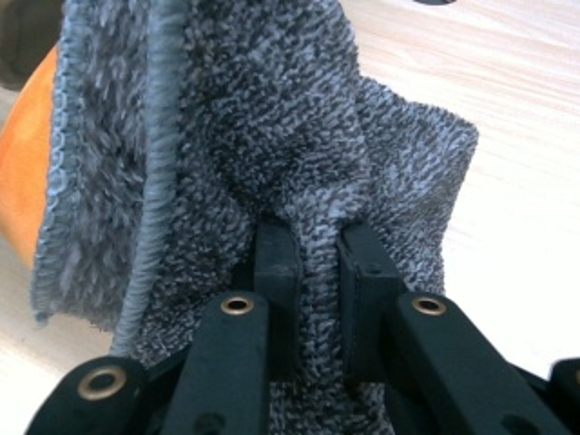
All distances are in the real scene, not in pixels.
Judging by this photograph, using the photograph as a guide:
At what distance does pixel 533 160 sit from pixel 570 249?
0.056 meters

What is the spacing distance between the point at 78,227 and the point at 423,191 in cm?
9.2

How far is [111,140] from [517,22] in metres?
0.321

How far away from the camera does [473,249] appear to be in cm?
19.6

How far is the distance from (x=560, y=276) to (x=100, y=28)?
0.210m

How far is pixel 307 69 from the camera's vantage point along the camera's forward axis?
8.9 centimetres

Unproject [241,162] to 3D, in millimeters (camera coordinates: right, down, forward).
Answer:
(-11, -13, 91)

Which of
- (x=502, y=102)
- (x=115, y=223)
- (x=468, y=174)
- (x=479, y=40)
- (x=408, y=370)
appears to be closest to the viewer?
(x=408, y=370)

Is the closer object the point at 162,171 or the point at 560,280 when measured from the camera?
the point at 162,171

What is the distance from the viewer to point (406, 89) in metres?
0.255

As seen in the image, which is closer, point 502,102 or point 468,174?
point 468,174

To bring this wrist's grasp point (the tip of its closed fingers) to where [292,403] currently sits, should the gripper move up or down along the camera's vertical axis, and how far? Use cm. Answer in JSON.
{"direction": "down", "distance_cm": 3.5}

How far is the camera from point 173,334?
9.4 centimetres

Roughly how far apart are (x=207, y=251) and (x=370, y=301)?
39 millimetres

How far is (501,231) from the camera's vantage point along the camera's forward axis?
0.661ft

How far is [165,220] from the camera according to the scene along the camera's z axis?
0.085 meters

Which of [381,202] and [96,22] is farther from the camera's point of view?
[381,202]

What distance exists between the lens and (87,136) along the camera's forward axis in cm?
8.1

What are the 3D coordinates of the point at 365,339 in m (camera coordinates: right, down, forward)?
(0.015, 0.024, 0.079)

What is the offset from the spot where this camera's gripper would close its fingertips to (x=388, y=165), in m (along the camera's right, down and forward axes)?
(0.025, -0.022, 0.007)

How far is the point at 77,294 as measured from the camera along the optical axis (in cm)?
9.8

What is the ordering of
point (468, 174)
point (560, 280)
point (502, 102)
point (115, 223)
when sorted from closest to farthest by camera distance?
point (115, 223) → point (560, 280) → point (468, 174) → point (502, 102)

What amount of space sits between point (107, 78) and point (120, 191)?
24 millimetres

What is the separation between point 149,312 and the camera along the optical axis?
93 mm

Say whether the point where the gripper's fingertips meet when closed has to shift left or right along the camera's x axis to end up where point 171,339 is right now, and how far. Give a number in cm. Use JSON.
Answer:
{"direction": "left", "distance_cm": 3.3}

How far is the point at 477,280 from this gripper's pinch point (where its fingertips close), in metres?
0.115

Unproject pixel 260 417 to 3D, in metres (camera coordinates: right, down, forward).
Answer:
(-0.004, 0.024, 0.048)
